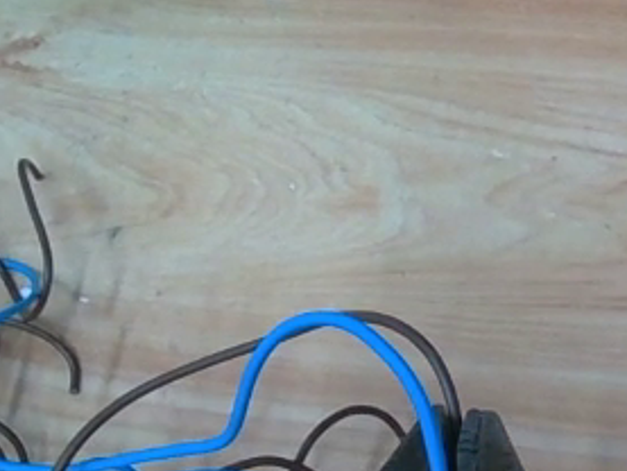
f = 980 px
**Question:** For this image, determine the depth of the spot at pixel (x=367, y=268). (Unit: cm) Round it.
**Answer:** That's 23 cm.

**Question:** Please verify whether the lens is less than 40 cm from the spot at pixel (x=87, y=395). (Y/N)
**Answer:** Y

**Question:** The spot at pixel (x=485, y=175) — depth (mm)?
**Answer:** Depth: 231 mm.

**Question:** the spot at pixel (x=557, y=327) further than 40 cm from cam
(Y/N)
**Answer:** N

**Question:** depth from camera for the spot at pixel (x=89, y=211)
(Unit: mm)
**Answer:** Estimated at 258 mm.

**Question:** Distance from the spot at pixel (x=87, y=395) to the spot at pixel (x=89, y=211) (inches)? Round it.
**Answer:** 2 in or so.

